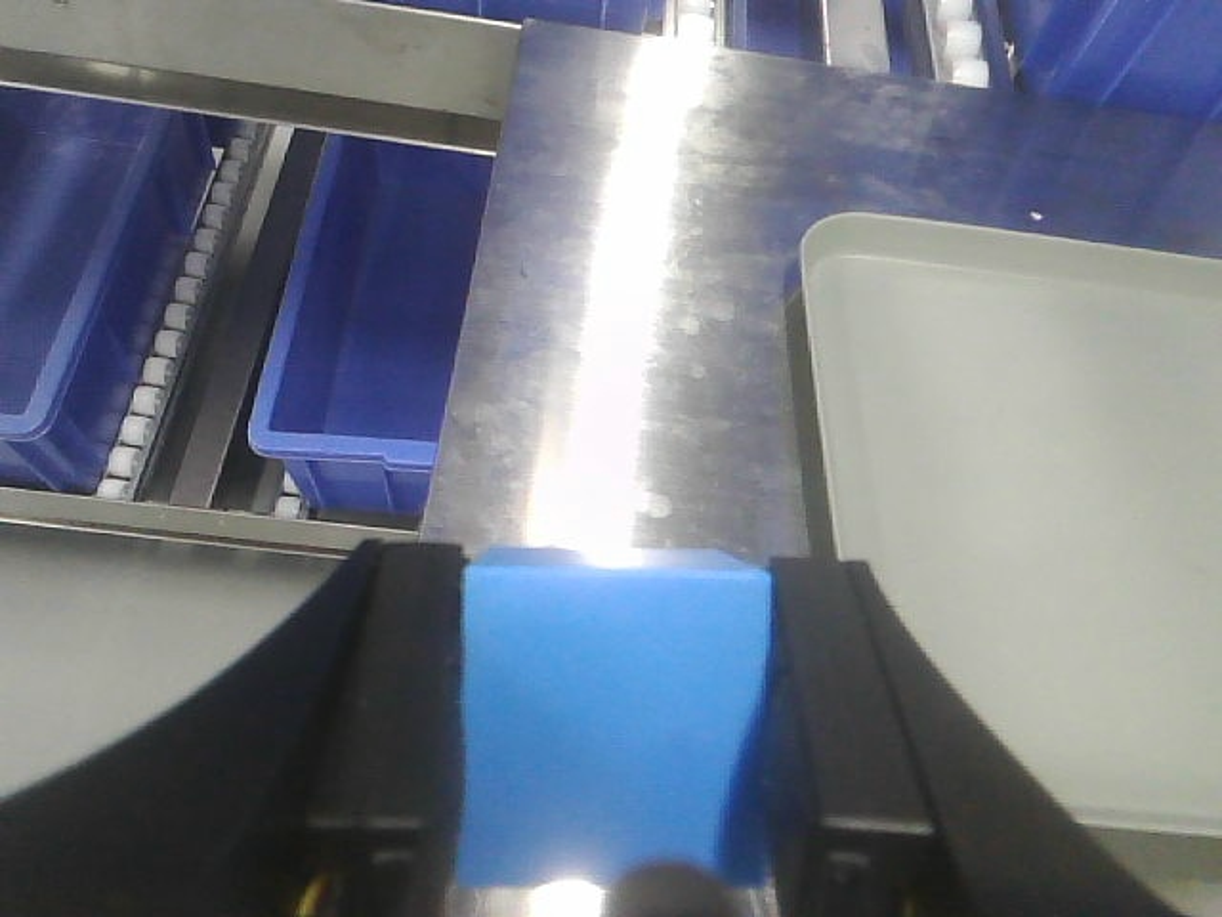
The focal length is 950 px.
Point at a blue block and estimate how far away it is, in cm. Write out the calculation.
Position in the image: (613, 679)
Endpoints: (611, 879), (618, 567)
Apparent span = √((618 - 611)² + (879 - 567)²) = 312 px
Physical span ≈ 3.5 cm
Depth = focal length · physical span / apparent span = 950 · 3.5 / 312 = 10.7 cm
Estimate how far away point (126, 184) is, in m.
0.85
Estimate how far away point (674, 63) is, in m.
0.47
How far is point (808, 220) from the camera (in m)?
0.41
